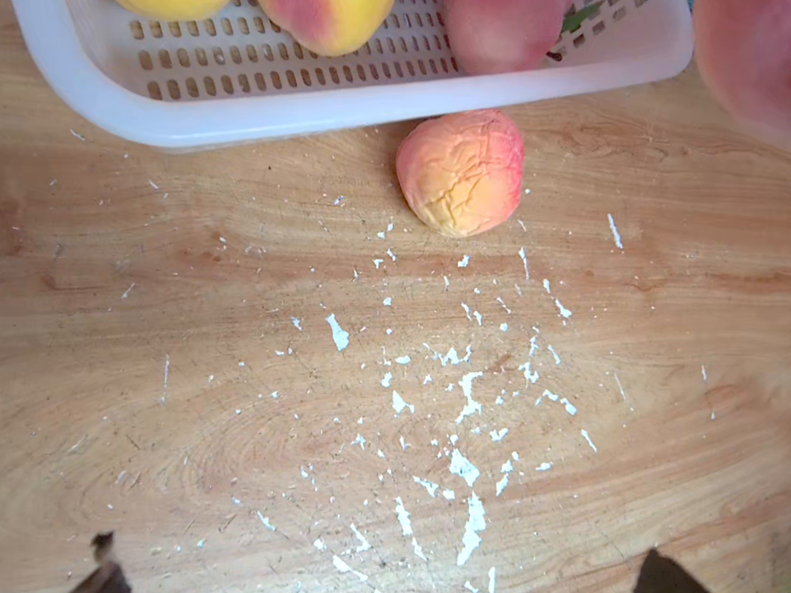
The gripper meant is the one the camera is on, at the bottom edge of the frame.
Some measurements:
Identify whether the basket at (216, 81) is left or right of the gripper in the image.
left
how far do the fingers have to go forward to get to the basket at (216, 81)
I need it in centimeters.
23.2 cm
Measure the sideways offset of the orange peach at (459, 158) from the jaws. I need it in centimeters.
5.0 cm right
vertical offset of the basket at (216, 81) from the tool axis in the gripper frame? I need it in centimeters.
6.7 cm up
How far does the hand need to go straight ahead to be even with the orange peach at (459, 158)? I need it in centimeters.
20.9 cm
